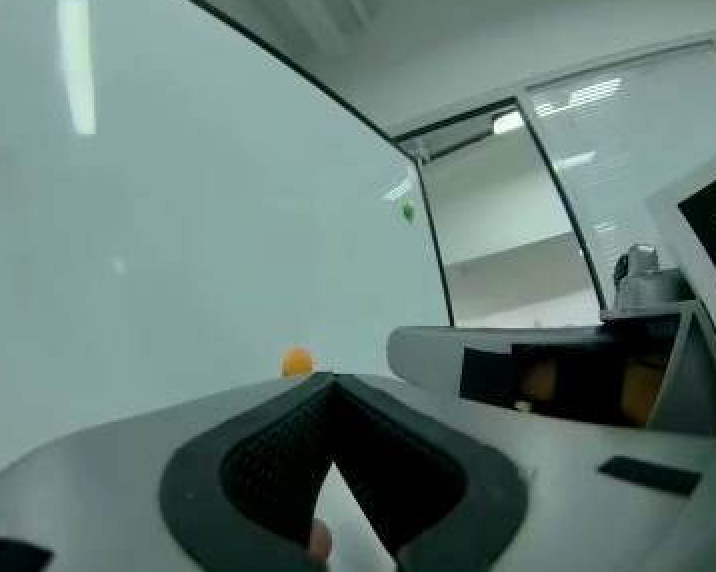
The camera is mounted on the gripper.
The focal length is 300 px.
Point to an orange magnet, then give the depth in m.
299,361, 0.261 meters
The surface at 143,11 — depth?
0.173 meters
